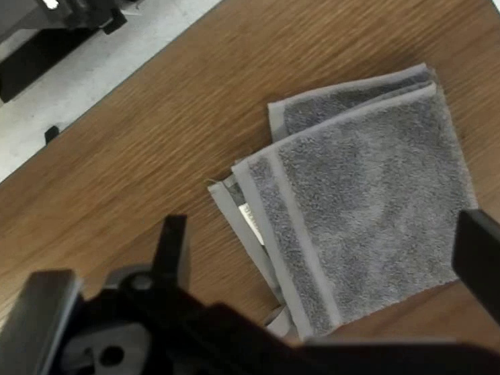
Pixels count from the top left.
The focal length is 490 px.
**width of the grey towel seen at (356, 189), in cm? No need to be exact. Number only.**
18

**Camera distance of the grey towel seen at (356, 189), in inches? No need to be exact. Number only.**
16

